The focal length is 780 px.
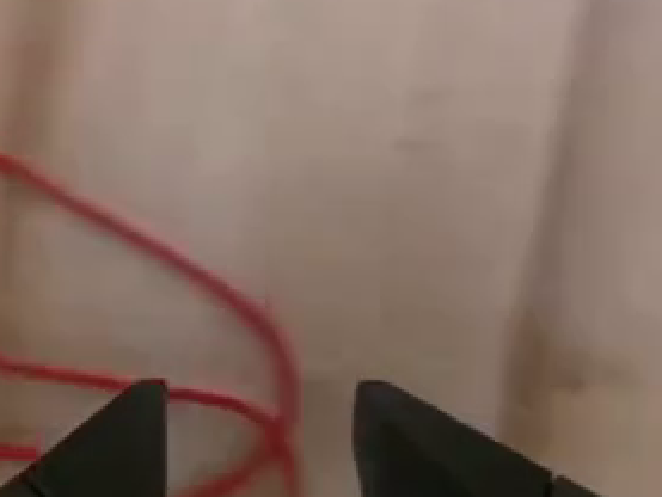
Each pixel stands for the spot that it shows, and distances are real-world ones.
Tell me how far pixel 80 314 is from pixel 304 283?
0.03 m

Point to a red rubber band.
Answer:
(80, 376)

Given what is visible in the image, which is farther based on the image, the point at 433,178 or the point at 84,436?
the point at 433,178

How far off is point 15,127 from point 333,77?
4.8 centimetres

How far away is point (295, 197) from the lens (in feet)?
0.38

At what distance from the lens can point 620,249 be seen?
0.12m

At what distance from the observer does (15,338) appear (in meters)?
0.11

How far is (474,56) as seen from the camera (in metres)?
0.11

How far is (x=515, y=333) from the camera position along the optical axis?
0.12 meters

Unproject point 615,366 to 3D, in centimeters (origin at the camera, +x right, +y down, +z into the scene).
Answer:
(3.9, 1.7, 11.6)

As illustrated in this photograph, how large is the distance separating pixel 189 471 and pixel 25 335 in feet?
0.11

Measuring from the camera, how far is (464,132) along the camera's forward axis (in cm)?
11.5

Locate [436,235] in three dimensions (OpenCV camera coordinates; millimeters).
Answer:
(14, -2, 115)

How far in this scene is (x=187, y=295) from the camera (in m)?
0.11

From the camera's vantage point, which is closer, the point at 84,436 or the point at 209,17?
the point at 84,436

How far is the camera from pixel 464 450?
83 millimetres
